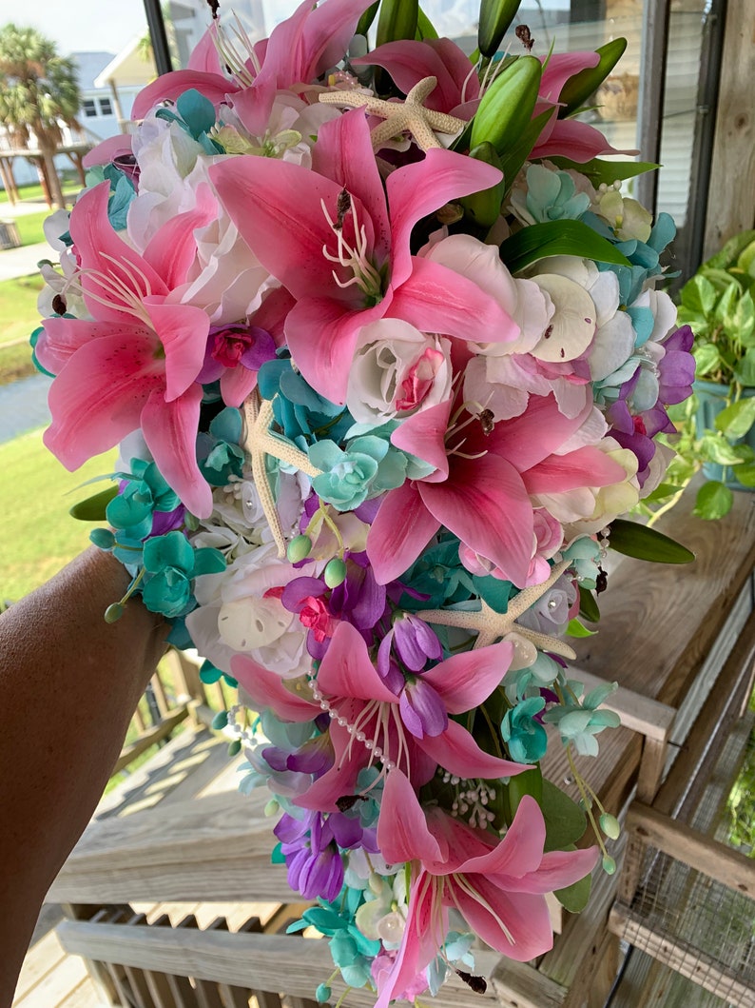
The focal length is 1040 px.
Give me the range from the camera to the green leaf near (558, 245). Report lengths in cm. Just the number.
Answer: 44.3
Check whether the distance from the camera to the turquoise flower near (356, 471) exceeds 60 cm.
Answer: No.
What depth would a depth sensor at the camera report for the pink stargazer lily near (130, 348) in cm? Just the number.
Answer: 48.7
I want to know how far the green lily bud near (508, 105) is from the camera. Report lengths in cm. Just the number.
Answer: 43.6
In this picture, how far from the camera is the white starfish near (274, 449) in cm? Just the number.
Answer: 47.8
